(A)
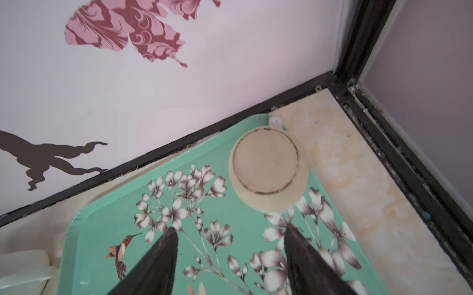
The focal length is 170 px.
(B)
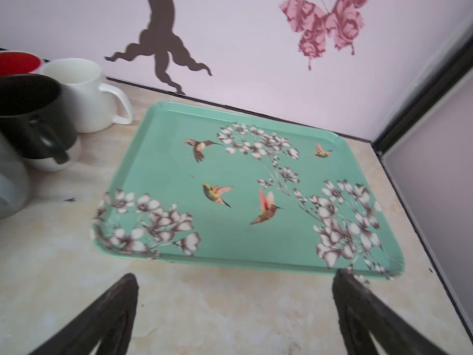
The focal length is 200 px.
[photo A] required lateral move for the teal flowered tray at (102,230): left
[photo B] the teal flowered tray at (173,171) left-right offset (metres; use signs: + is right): -0.098
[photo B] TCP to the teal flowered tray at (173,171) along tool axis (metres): 0.237
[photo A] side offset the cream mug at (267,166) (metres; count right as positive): +0.039
